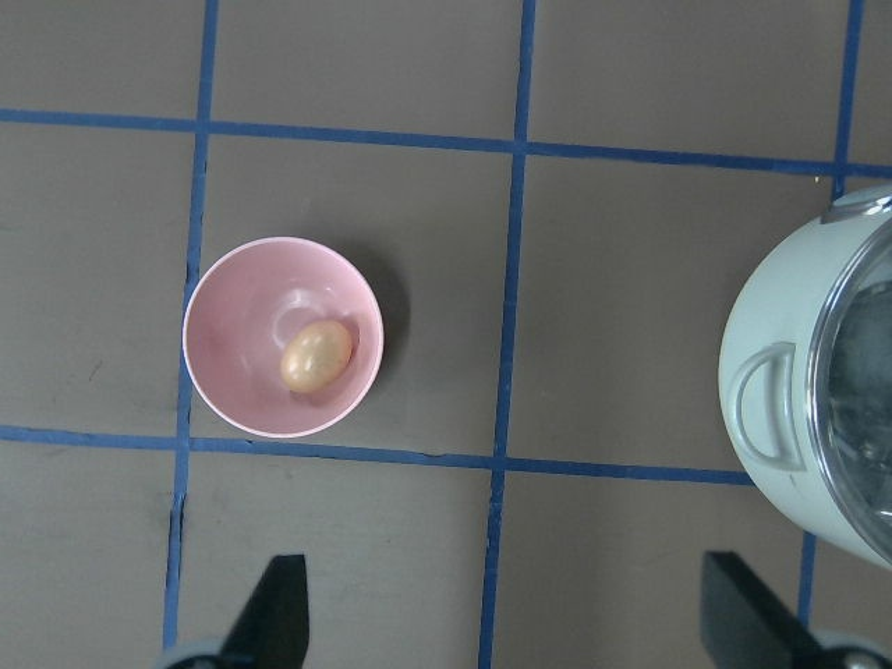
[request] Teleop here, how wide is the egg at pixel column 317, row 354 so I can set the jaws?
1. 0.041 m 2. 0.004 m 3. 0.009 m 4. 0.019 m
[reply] 1
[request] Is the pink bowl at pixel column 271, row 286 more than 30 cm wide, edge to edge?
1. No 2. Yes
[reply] 1
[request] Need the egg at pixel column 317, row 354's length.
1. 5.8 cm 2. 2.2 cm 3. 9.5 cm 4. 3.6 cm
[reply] 1
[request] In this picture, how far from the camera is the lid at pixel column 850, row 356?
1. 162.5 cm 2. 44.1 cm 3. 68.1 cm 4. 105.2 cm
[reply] 2
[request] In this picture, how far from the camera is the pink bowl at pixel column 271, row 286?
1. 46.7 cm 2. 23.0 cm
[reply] 1
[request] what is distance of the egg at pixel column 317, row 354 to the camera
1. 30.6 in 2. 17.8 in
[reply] 2
